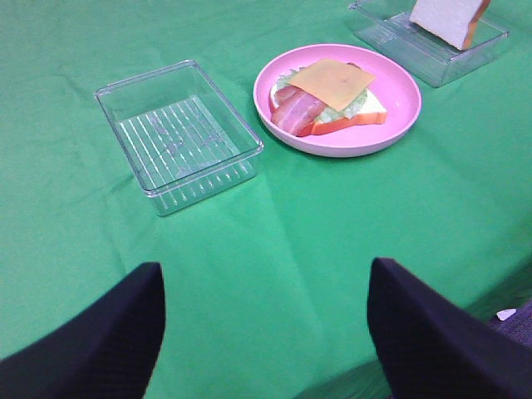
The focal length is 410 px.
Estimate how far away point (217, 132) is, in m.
0.519
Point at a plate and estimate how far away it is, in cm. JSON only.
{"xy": [396, 89], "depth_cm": 55.0}
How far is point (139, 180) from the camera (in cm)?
40.8
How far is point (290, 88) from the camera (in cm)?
52.6
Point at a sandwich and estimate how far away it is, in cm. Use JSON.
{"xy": [324, 97], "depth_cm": 50.8}
